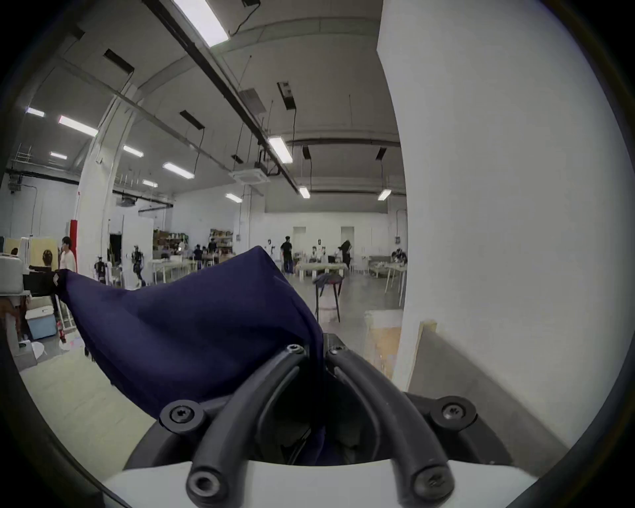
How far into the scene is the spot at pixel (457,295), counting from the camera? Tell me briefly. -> Somewhere near 1.8 feet.
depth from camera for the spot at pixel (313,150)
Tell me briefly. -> Looks like 24.0 feet.
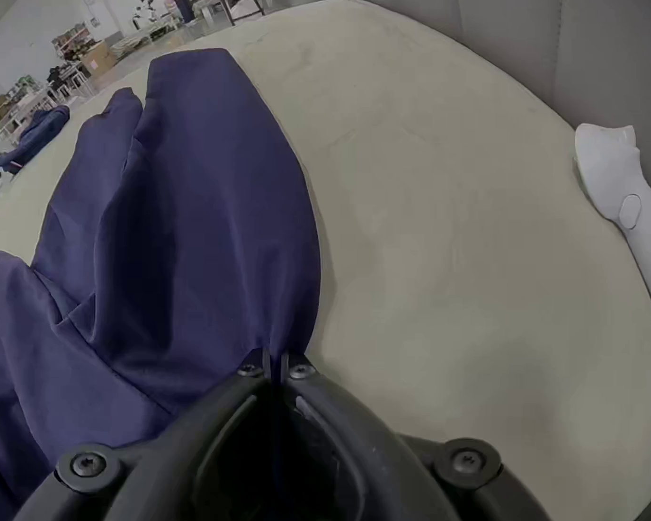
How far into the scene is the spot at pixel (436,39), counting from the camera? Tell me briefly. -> Somewhere near 0.8 feet.
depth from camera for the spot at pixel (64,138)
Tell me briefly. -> Looks like 1.1 feet.
